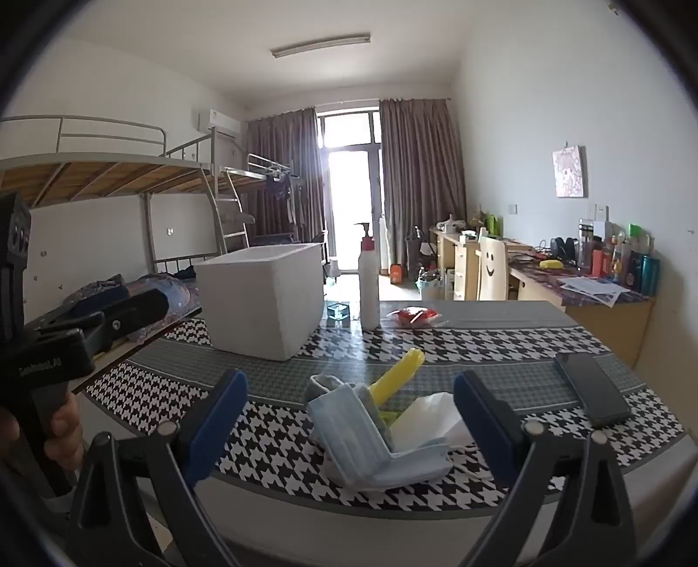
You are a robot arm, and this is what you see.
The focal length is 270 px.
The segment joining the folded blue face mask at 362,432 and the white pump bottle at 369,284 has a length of 13.1 inches.
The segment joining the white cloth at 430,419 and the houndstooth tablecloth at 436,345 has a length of 8.5 inches.
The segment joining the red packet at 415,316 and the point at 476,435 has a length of 17.3 inches.
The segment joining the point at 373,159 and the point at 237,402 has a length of 166.4 inches.
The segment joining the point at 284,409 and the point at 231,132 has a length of 167.9 inches.
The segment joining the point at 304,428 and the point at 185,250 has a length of 127.7 inches.
